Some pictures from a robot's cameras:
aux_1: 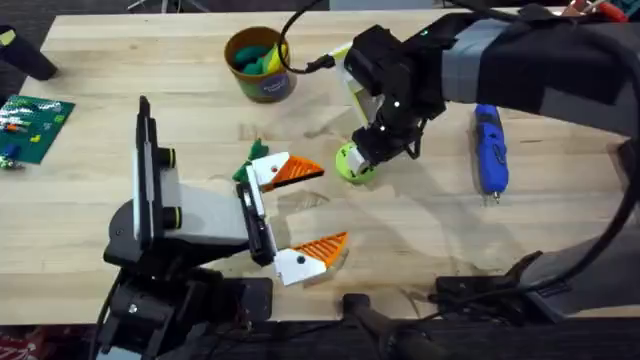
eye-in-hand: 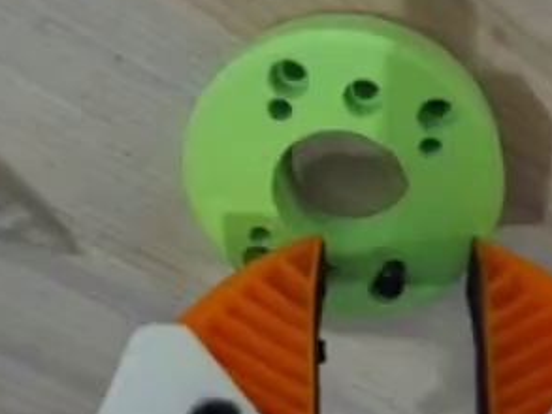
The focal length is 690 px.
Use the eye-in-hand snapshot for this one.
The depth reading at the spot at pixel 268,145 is 6.3 inches.
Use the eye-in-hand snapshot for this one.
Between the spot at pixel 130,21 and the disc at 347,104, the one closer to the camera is the disc at 347,104.
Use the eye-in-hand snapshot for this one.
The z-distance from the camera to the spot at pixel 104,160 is 8.7 inches.
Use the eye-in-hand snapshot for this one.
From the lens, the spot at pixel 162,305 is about 9.8 inches away.
